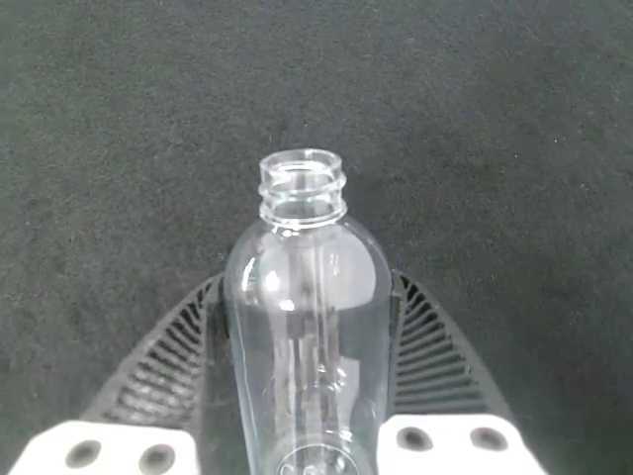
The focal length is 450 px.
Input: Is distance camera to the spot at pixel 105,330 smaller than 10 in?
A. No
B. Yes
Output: B
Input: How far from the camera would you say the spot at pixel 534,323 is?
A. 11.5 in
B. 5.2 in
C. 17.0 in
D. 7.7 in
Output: D
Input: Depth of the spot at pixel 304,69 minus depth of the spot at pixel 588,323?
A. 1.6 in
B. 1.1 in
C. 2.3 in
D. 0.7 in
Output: A
